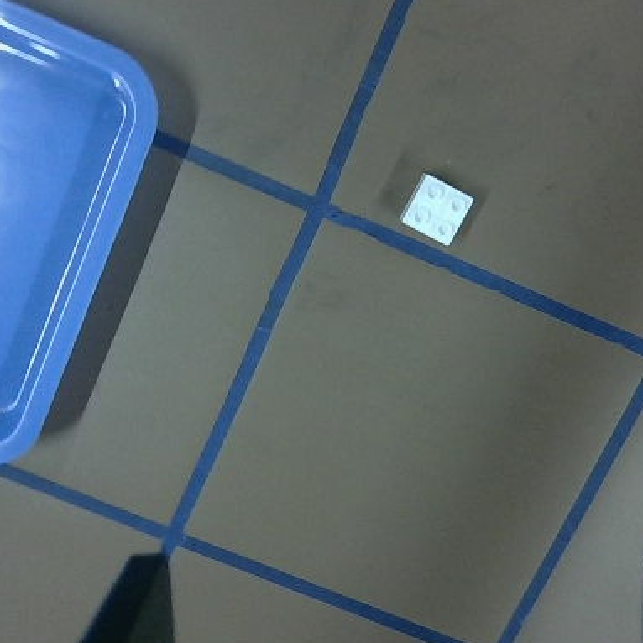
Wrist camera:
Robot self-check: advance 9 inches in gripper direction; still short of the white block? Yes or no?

Yes

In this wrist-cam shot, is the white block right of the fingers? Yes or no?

Yes

